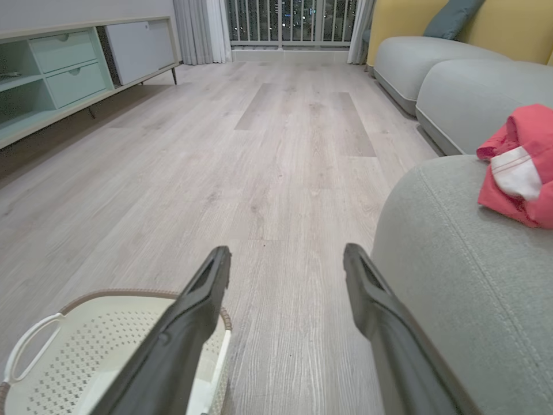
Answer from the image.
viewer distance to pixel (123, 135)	1.63 m
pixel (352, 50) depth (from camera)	3.55 m
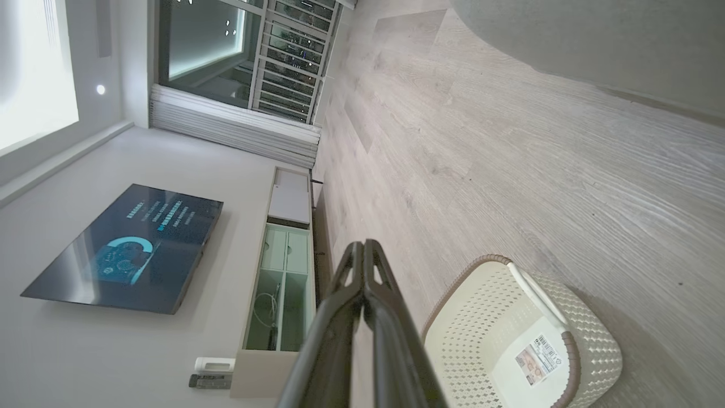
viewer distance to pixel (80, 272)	1.53 m
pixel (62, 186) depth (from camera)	2.16 m
